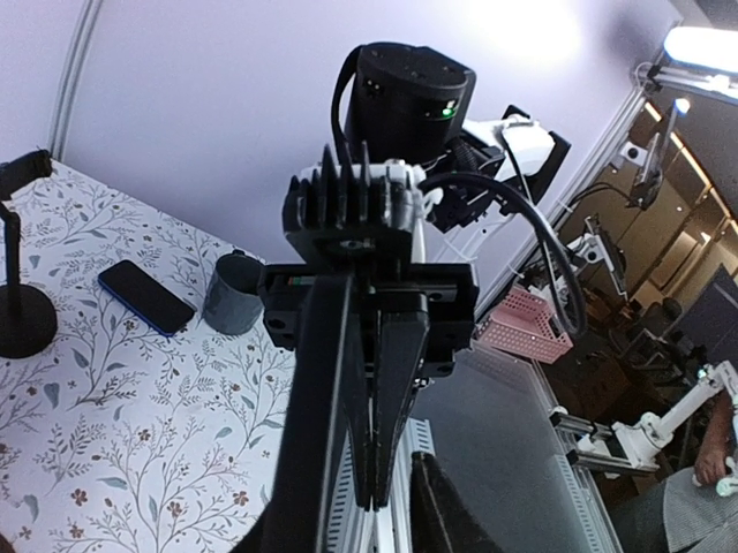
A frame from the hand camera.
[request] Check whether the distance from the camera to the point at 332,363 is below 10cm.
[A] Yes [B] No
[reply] A
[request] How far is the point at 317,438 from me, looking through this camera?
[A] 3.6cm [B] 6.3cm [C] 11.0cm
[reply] B
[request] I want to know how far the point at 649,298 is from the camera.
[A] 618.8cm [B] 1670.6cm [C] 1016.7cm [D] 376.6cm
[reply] D
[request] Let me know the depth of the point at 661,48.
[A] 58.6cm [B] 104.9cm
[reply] A
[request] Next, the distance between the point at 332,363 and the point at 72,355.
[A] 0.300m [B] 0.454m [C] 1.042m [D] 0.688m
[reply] B
